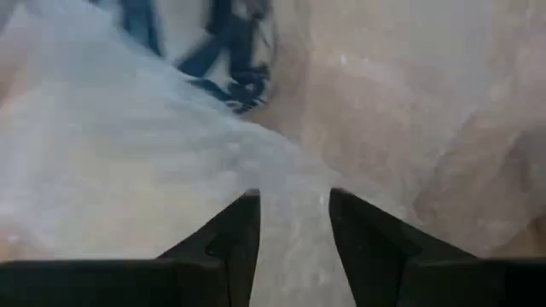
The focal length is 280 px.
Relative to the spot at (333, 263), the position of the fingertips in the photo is higher.
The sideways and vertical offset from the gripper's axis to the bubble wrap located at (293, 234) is 0.2 cm right and 4.4 cm down.
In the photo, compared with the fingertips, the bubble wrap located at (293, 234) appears lower.
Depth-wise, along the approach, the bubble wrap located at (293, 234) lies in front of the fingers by 3.7 cm.
